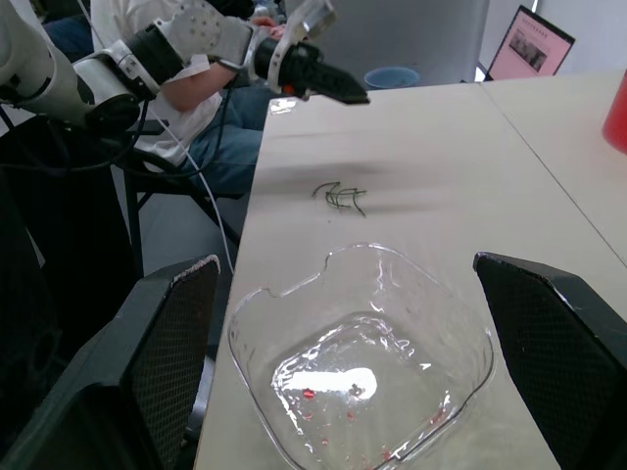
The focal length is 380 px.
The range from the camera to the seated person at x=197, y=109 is 1004 mm.
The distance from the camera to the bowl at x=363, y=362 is 322 mm.
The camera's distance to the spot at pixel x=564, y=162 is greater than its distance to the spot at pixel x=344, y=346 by 168 mm.
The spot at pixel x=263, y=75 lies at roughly 462 mm from the camera.
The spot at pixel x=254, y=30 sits 447 mm from the camera.
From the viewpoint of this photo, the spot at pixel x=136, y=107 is 421 mm away.
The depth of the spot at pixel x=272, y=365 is 329 mm.
